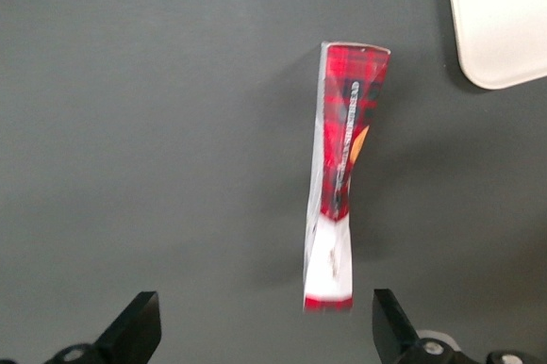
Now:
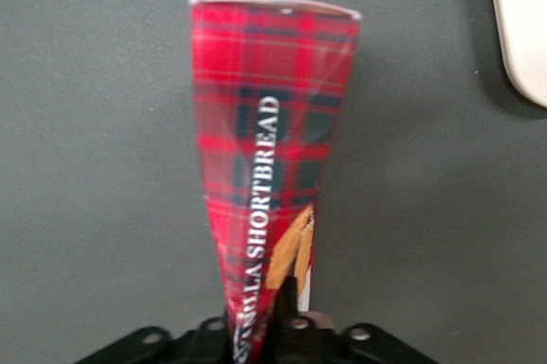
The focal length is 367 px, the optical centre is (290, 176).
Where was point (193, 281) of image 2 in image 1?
[273, 185]
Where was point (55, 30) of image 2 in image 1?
[208, 35]
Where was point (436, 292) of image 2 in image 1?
[416, 196]
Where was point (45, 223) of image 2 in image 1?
[189, 148]
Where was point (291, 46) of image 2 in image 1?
[361, 63]
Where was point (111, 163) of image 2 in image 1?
[232, 112]
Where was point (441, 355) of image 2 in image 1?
[418, 236]
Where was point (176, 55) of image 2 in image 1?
[276, 51]
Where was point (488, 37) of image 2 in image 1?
[451, 46]
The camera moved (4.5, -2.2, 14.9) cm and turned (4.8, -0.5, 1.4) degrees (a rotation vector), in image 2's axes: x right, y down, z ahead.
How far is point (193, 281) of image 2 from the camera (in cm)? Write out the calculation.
Same point in image 1: (273, 185)
Lens distortion: small
With the camera's turn undone = (273, 185) rotated by (-4.8, 0.5, -1.4) degrees = (277, 216)
Disparity in x = 277 - 193 = 84 px
Pixels from centre = 277 - 290 = -13 px
Depth = (focal length * move right - pixels from centre * move ahead) / disparity = (367 * 4.5 - (-13) * 14.9) / 84 = (1651.5 - (-193.7)) / 84 = 1845.2 / 84 = 22.0 cm
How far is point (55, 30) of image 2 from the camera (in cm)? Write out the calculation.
Same point in image 1: (208, 35)
Lens distortion: small
With the camera's turn undone = (208, 35) rotated by (-4.8, 0.5, -1.4) degrees = (211, 71)
Disparity in x = 211 - 55 = 156 px
Pixels from centre = 211 - 290 = -79 px
Depth = (focal length * move right - pixels from centre * move ahead) / disparity = (367 * 4.5 - (-79) * 14.9) / 156 = (1651.5 - (-1177.1)) / 156 = 2828.6 / 156 = 18.1 cm
